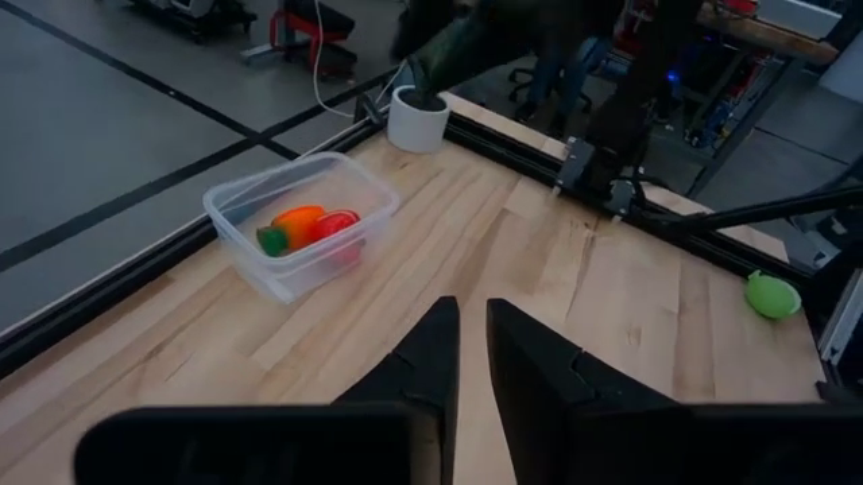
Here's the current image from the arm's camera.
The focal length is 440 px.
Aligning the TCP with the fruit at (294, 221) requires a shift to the left.
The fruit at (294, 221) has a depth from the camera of 18.9 inches.
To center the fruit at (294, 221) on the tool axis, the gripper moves 6.5 inches left and 3.2 inches down.
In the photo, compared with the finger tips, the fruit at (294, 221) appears higher.
